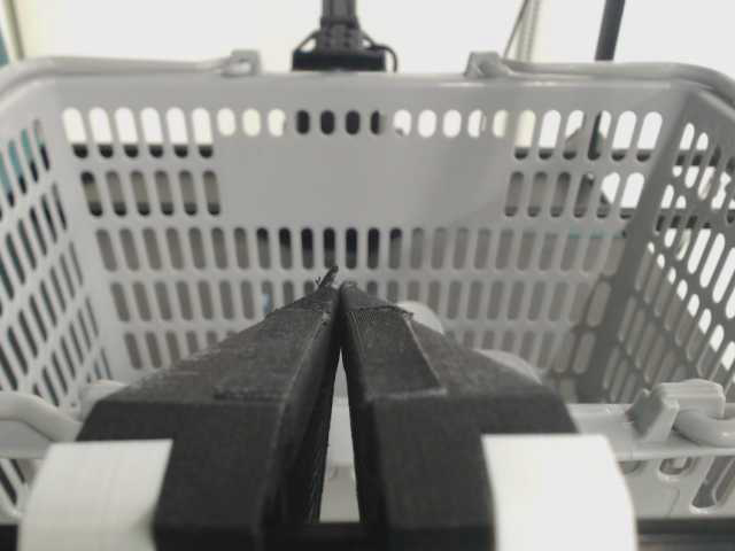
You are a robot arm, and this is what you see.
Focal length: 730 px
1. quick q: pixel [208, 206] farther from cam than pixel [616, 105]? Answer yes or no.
Yes
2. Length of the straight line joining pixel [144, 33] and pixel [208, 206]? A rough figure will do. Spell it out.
Fifty-nine centimetres
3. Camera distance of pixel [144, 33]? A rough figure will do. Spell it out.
One hundred one centimetres
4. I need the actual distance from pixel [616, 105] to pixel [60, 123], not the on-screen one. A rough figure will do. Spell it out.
Thirty-five centimetres
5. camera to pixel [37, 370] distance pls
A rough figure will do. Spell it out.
Forty-four centimetres
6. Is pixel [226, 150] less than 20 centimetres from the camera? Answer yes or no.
No
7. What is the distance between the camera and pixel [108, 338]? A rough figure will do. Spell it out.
Fifty-four centimetres
